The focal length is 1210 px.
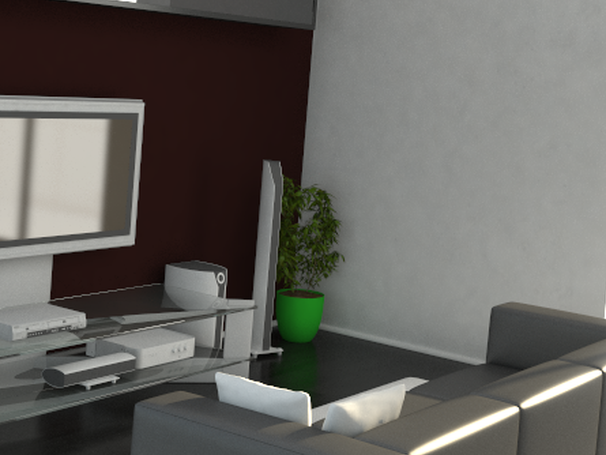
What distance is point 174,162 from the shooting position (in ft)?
23.5

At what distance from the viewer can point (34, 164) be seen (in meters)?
6.06

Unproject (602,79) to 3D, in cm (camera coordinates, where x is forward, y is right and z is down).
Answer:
(690, 174, -86)

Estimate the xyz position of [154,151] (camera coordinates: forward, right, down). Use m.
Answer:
(7.02, -0.85, -0.44)

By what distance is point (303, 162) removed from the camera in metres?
8.21

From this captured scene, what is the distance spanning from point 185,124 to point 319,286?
1.43 m

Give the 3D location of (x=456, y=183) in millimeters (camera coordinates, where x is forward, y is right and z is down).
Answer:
(7515, 963, -277)

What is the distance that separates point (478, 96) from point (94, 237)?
99.1 inches

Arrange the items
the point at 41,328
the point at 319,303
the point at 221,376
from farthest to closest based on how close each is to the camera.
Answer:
the point at 319,303 → the point at 41,328 → the point at 221,376

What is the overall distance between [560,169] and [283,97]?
75.7 inches

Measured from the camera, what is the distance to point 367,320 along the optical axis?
7.99 m

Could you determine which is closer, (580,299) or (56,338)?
(56,338)

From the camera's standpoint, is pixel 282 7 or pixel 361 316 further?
pixel 361 316

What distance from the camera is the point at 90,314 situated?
620 cm

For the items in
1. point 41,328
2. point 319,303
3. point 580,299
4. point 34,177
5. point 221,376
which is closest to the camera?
point 221,376

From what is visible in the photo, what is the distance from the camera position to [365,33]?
7.84m

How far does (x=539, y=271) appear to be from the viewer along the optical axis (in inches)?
284

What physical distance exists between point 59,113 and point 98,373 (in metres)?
1.31

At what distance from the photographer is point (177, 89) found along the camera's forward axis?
7096mm

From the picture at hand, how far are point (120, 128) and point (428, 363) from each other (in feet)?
7.92

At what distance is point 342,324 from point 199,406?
4.23m

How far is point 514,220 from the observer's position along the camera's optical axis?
7.30 metres

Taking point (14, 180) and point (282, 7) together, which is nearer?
point (14, 180)
